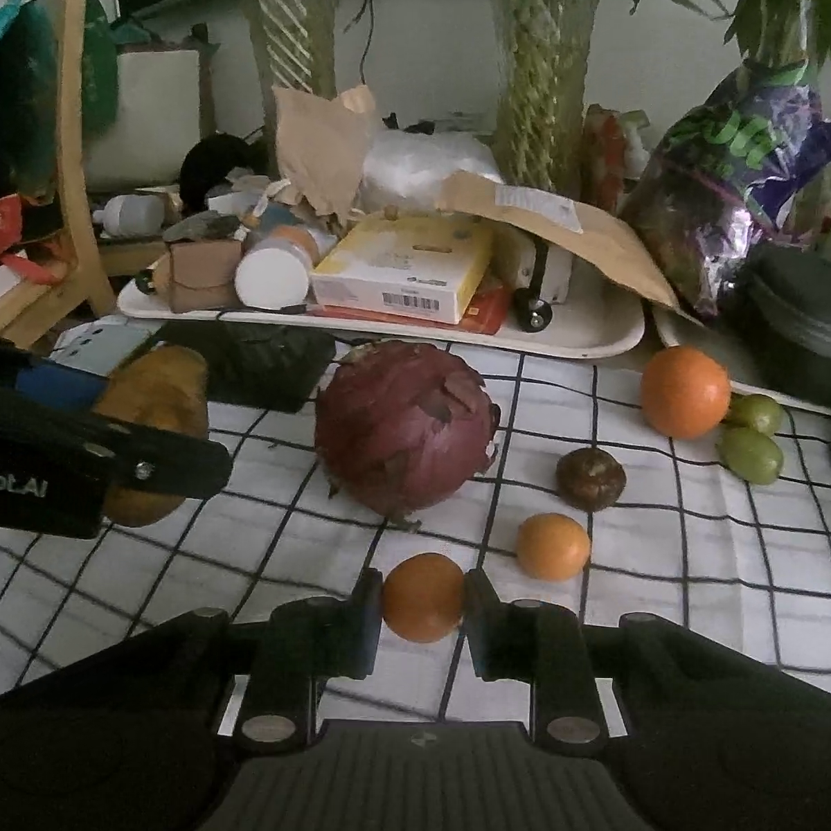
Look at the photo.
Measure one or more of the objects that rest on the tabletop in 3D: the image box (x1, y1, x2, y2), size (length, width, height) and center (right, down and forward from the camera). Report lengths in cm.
- dark brown round fruit: [556, 447, 627, 512], [3.1, 2.6, 1.7], [8.2, 3.1, 23.5] cm

